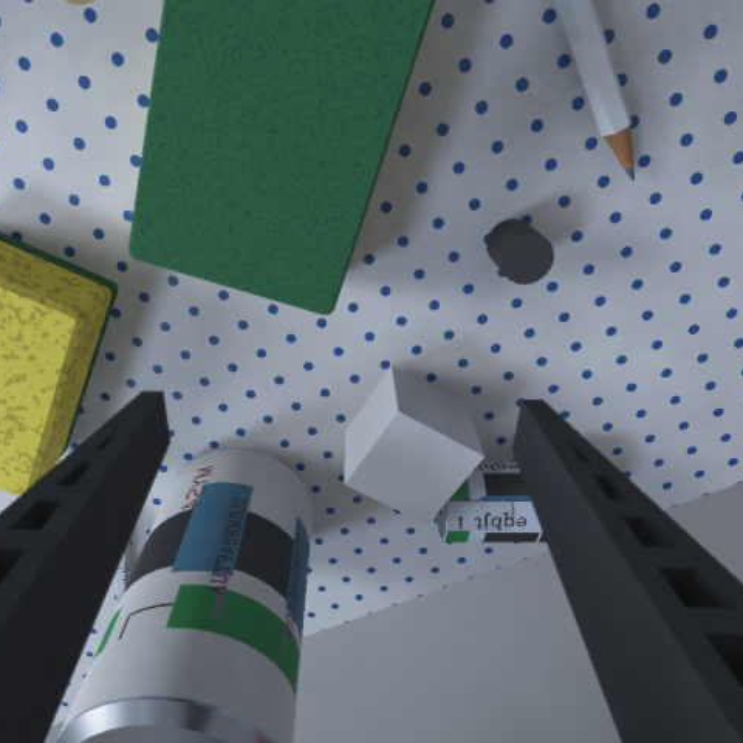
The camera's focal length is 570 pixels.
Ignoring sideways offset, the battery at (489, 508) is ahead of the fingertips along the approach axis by 0.08 metres.
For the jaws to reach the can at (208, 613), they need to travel 0.04 metres to the left, 0.08 metres down and 0.02 metres forward.
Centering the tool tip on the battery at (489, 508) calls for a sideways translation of 0.06 metres to the right.
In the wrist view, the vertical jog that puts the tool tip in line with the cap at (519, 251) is 0.01 metres up.
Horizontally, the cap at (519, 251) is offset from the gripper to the right.
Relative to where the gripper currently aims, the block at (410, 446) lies 0.02 metres to the right and 0.06 metres down.
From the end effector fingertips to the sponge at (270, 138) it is 0.09 metres.
